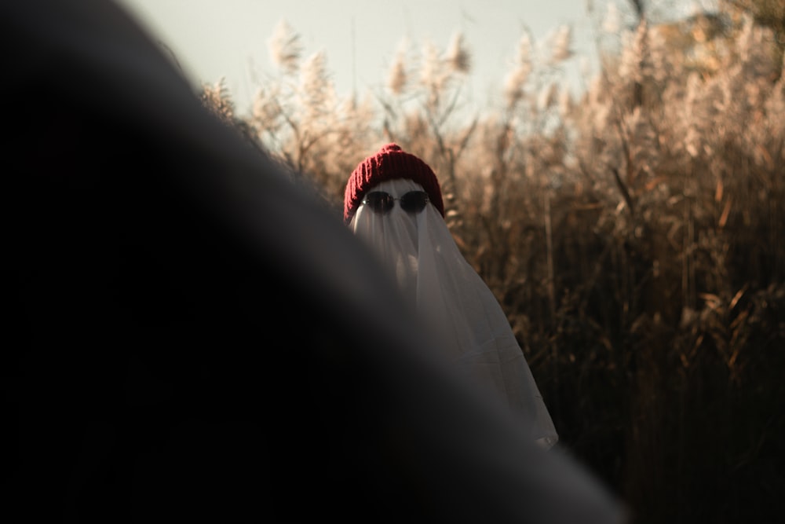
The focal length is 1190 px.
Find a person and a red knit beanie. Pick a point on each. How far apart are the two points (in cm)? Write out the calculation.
Person: at (440, 277), depth ≈ 247.9 cm
Red knit beanie: at (387, 171), depth ≈ 261.6 cm
Difference across the image ≈ 25.6 cm
Depth difference = 261.6 - 247.9 = 13.7 cm
Straight-line distance = √(difference across the image² + depth difference²) = √(25.6² + 13.7²) = 29.0 cm
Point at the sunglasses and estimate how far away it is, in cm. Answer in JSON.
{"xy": [388, 201], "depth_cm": 258.6}
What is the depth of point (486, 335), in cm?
245.9
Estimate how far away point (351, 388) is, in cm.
121.5
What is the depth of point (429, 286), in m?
2.43
